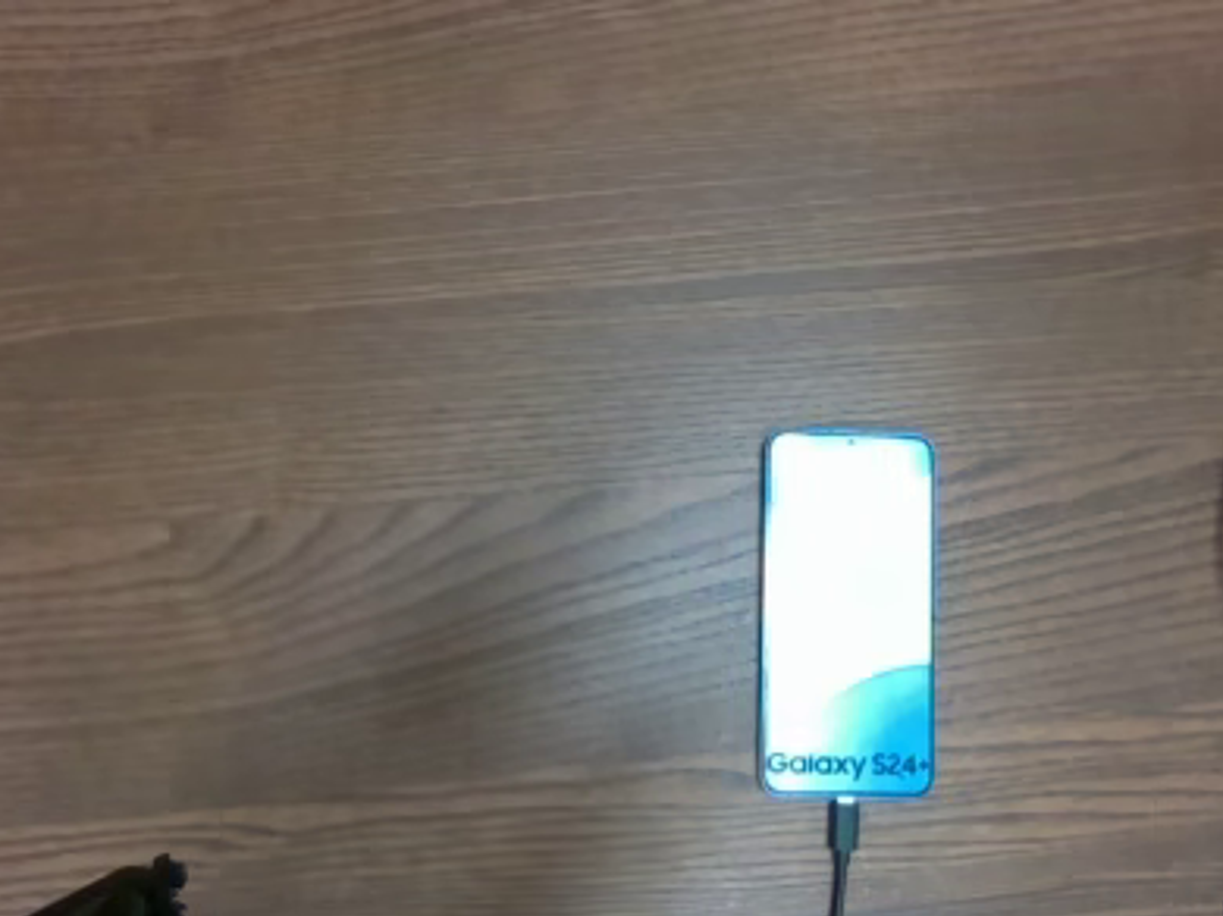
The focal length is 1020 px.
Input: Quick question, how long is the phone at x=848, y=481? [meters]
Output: 0.158
